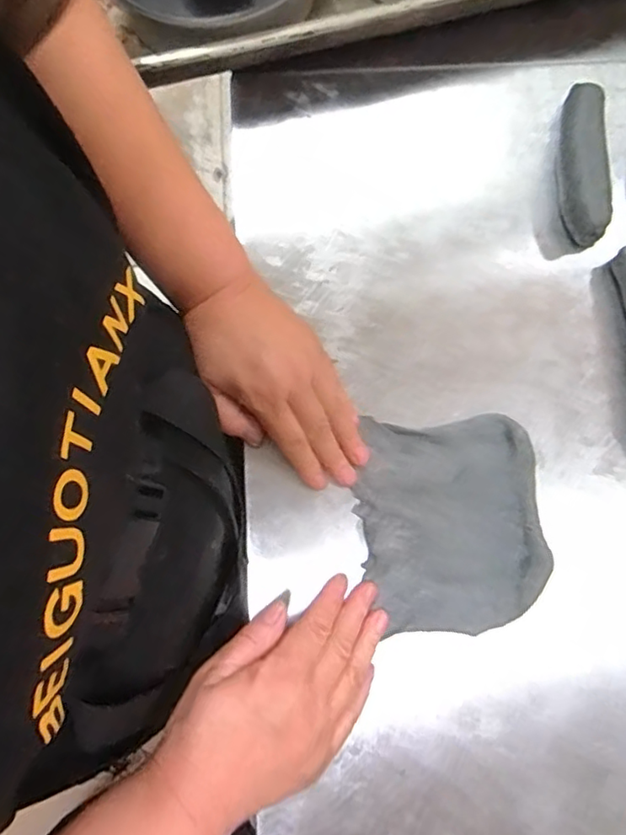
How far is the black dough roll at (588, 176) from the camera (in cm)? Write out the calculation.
Endpoints: (577, 83), (587, 249)
Actual size ≈ 12.1 cm
Size in the image = √((587 - 577)² + (249 - 83)²) = 166 px
Focal length ≈ 590 px
Depth = focal length × actual size / size in the image = 590 × 12.1 / 166 = 43.0 cm
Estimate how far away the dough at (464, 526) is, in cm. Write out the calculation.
Endpoints: (473, 417), (473, 636)
Actual size ≈ 14.3 cm
Size in the image = 636 - 417 = 219 px
Depth = focal length × actual size / size in the image = 590 × 14.3 / 219 = 38.5 cm
